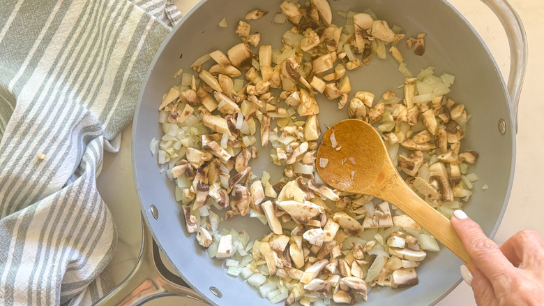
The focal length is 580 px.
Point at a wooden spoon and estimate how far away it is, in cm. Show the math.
Location: (379, 177)
Edge pixels: (326, 133), (469, 257)
Apparent span = sqrt((469 - 326)^2 + (257 - 133)^2) = 189 px
Actual span: about 15.5 cm
Depth = focal length * actual span / apparent span = 580 * 15.5 / 189 = 47.6 cm
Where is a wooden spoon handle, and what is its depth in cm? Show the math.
Location: (426, 217)
Edge pixels: (391, 186), (471, 260)
Apparent span = sqrt((471 - 391)^2 + (260 - 186)^2) = 109 px
Actual span: about 8.3 cm
Depth = focal length * actual span / apparent span = 580 * 8.3 / 109 = 44.2 cm
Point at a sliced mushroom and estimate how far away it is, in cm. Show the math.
Location: (300, 210)
Edge pixels: (278, 205), (321, 212)
Apparent span = sqrt((321 - 278)^2 + (212 - 205)^2) = 44 px
Actual span: about 3.6 cm
Depth = focal length * actual span / apparent span = 580 * 3.6 / 44 = 47.5 cm
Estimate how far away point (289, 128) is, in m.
0.49
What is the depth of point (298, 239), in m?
0.49
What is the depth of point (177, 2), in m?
0.51
